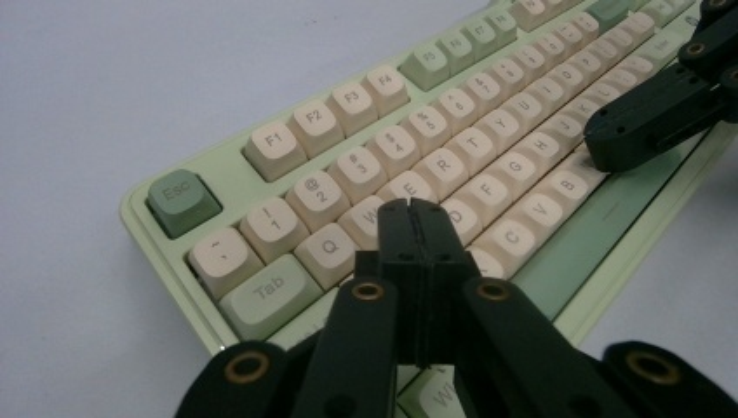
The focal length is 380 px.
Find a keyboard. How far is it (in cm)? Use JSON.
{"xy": [449, 128], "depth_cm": 16.0}
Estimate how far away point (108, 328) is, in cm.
13.6
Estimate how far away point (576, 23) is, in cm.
21.1
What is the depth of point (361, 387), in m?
0.05
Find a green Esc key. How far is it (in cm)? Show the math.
Location: (183, 204)
Opposite edges: (155, 217), (205, 184)
Span in pixels = √((205 - 155)² + (217 - 184)²) = 60 px
True span ≈ 1.9 cm
Distance = focal length × true span / span in pixels = 380 × 1.9 / 60 = 12.0 cm
